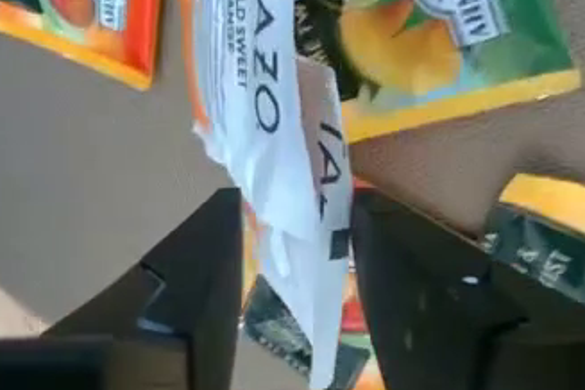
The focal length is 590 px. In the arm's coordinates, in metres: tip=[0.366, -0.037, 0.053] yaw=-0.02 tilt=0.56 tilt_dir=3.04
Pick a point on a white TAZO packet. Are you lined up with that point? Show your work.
White TAZO packet: at (262, 93)
Going straight down, the gripper lands at: (308, 220)
Gap right in the picture ≈ -0.012 m
Gap up in the picture ≈ 0.023 m
Picture right, in the arm's axes = (cos(yaw), sin(yaw)) = (cos(-0.02), sin(-0.02)) = (1.000, -0.020)
Picture up, in the arm's axes = (-sin(yaw), cos(yaw)) = (0.020, 1.000)
Move = gap right × picture right + gap up × picture up = -0.012 × (1.000, -0.020) + 0.023 × (0.020, 1.000) = (-0.012, 0.023) m
Target = tip + move = (0.366, -0.037) + (-0.012, 0.023) = (0.354, -0.014) m
Distance to move = √((-0.012)² + 0.023²) = 0.026 m
Lined up (within 0.02 m)? 0.026 ≥ 0.02, so no
